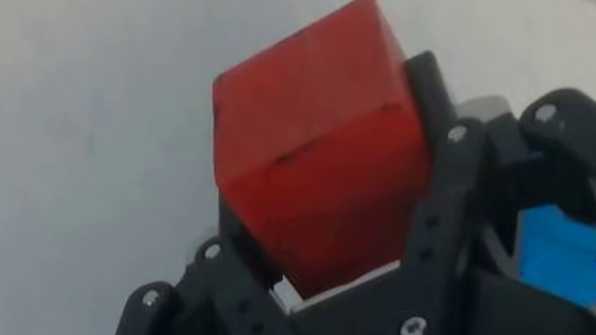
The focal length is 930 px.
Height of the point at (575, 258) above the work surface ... 50 mm
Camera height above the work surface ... 370 mm
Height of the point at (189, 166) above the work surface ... 0 mm
